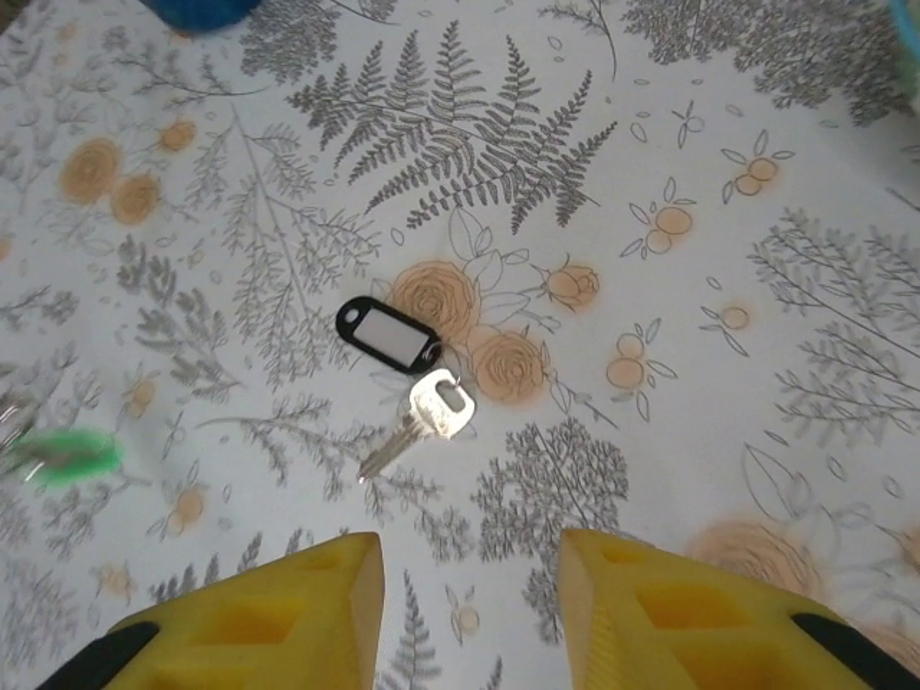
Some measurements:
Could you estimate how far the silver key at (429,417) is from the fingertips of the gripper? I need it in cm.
12.3

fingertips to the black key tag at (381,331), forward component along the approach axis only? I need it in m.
0.139

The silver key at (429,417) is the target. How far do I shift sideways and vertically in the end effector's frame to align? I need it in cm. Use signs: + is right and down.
-1.4, 4.5

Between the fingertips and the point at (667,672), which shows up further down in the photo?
the point at (667,672)

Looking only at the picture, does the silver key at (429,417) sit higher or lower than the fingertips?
higher

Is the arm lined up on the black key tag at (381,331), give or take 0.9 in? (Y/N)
N

